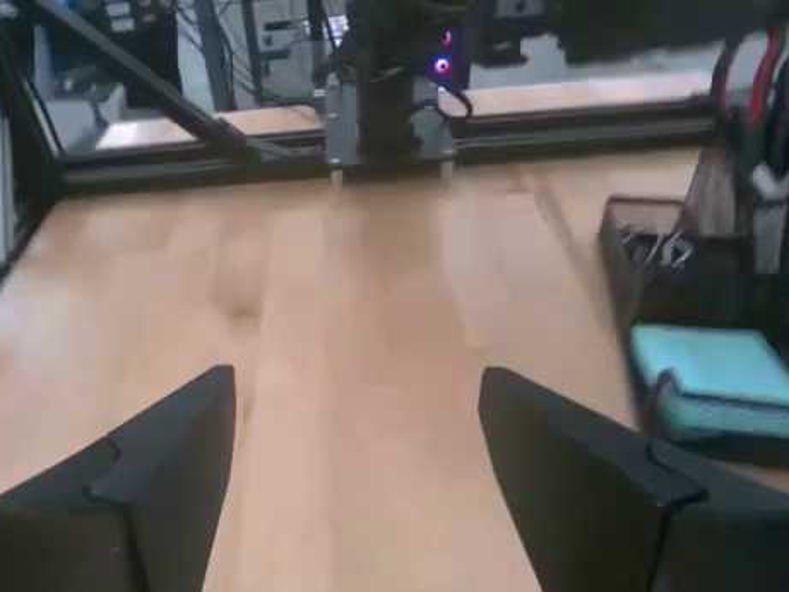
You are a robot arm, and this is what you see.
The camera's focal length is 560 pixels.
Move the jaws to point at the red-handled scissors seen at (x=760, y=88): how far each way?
268 mm to the right / 62 mm up
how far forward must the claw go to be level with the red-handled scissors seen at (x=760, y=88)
273 mm
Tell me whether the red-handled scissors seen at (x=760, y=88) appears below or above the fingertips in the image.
above
